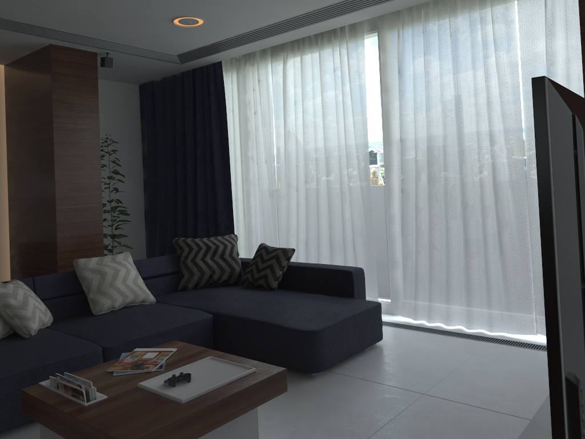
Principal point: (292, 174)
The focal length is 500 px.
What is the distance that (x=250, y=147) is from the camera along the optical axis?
5419 millimetres

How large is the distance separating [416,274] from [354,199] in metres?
0.86

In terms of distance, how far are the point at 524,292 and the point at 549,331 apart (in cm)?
319

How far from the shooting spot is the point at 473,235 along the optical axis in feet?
12.5

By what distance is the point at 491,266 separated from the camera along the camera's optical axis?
12.2ft

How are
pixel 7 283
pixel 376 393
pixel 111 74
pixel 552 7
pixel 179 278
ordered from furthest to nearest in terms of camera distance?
1. pixel 111 74
2. pixel 179 278
3. pixel 552 7
4. pixel 7 283
5. pixel 376 393

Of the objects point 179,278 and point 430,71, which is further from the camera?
point 179,278

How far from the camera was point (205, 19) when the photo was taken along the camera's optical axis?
4130mm

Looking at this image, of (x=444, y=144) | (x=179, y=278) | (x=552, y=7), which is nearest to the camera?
(x=552, y=7)

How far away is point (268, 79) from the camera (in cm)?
519

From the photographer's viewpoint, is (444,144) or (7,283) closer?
(7,283)

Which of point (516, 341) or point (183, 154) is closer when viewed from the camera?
point (516, 341)

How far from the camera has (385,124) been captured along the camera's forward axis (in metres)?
4.27

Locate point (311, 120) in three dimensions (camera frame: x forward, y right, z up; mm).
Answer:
(4867, 179, 522)

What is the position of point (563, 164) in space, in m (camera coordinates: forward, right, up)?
(0.74, 0.40, 0.01)

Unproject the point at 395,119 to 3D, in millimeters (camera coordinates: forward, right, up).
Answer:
(4237, 861, 459)

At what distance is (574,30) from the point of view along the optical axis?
3.40 meters

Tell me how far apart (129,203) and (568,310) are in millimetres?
6100

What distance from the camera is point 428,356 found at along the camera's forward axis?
331cm

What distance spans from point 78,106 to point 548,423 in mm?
4573

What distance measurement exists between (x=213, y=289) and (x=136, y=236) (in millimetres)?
2563

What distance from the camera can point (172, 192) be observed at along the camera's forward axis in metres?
6.09

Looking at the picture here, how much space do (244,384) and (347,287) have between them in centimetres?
184
